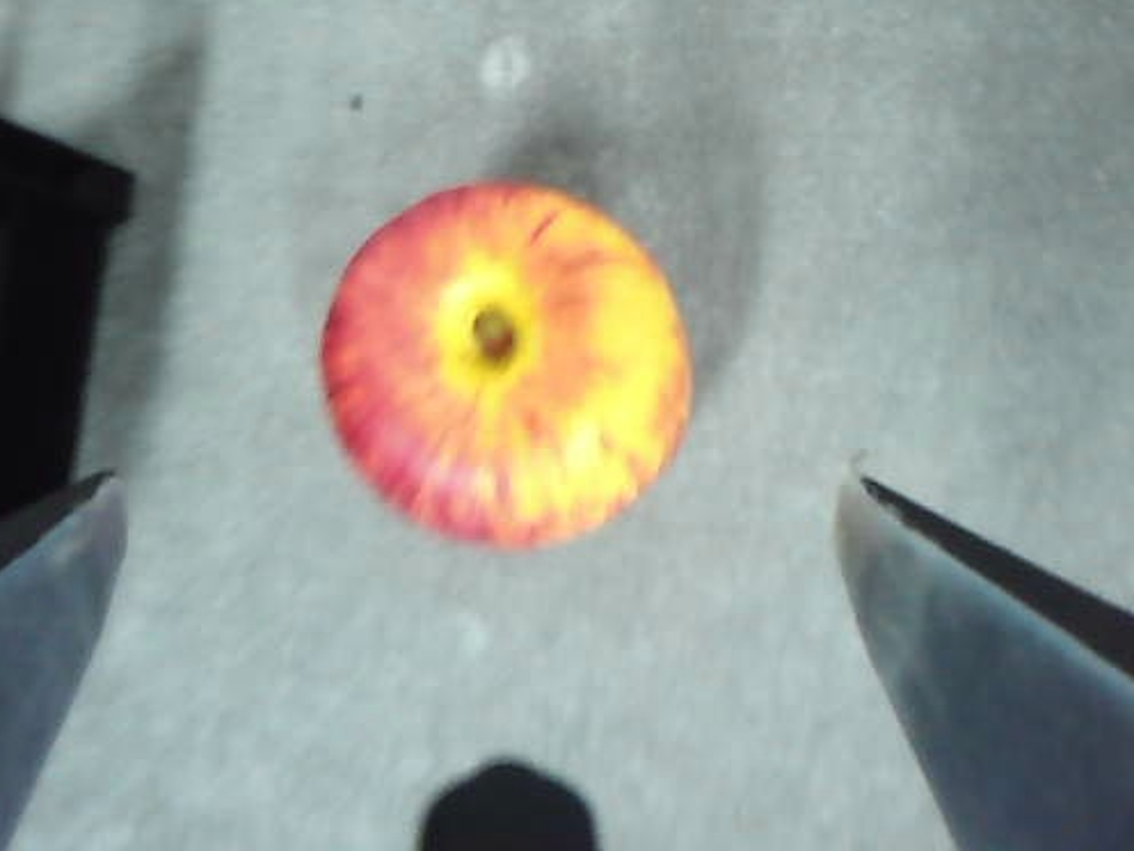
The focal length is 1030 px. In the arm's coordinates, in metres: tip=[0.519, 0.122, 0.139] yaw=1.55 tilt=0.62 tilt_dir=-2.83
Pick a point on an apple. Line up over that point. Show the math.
Apple: pixel (508, 364)
Spot straight below the gripper: (551, 504)
Offset right in the image ~ -0.006 m
Offset up in the image ~ 0.024 m
Image right, in the arm's axes = (cos(yaw), sin(yaw)) = (cos(1.55), sin(1.55)) = (0.021, 1.000)
Image up, in the arm's axes = (-sin(yaw), cos(yaw)) = (-1.000, 0.021)
Move = offset right * image right + offset up * image up = -0.006 * (0.021, 1.000) + 0.024 * (-1.000, 0.021) = (-0.024, -0.005) m
Goal = tip + move = (0.519, 0.122) + (-0.024, -0.005) = (0.495, 0.117) m
Length of the move = sqrt((-0.024)**2 + (-0.005)**2) = 0.025 m
Lined up before the move (within 0.02 m)? 0.025 >= 0.02, so no
